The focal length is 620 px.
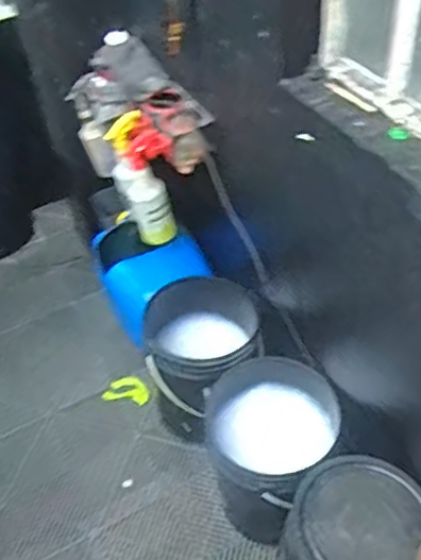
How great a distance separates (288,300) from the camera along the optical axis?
1491 mm

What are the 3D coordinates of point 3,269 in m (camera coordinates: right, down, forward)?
(-0.789, -0.042, 2.356)

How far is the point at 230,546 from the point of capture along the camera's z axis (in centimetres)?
155.6

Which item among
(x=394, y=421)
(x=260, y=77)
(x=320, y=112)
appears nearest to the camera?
(x=320, y=112)

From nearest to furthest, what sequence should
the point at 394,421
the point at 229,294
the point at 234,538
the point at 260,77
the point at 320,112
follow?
the point at 320,112, the point at 260,77, the point at 394,421, the point at 234,538, the point at 229,294

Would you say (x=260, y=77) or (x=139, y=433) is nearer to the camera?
(x=260, y=77)

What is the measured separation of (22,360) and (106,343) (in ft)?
1.03

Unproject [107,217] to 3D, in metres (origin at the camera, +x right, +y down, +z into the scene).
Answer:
(-0.354, -0.218, 2.125)

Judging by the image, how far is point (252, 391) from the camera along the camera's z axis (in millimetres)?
1513

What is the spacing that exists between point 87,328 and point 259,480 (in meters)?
0.92

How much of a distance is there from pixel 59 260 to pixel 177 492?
105.2 centimetres

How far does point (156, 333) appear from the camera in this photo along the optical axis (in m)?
1.78

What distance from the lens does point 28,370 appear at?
2.05m

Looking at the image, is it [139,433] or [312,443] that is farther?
[139,433]

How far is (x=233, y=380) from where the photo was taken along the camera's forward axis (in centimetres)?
152.4

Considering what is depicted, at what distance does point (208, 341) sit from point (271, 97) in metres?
0.86

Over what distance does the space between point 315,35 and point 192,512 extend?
1.18 meters

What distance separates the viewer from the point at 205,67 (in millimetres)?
1375

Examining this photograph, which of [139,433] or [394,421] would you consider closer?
[394,421]

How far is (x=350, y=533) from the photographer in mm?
1167

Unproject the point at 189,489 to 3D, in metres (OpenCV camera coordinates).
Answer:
(-0.055, 0.537, 1.659)

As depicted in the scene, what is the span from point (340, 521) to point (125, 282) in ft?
3.13

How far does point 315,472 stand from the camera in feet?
4.16
